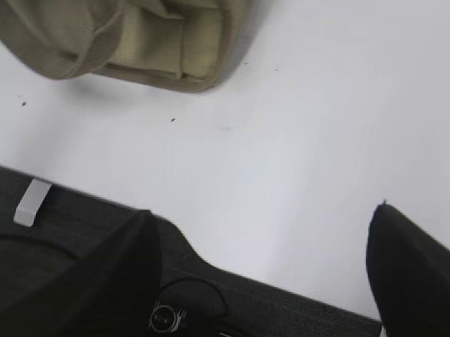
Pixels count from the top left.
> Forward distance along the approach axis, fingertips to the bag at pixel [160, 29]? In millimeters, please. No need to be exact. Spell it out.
two hundred fifty-five millimetres
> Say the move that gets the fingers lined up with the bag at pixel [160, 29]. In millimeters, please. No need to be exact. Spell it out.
eighty-one millimetres to the left, then twenty-eight millimetres up
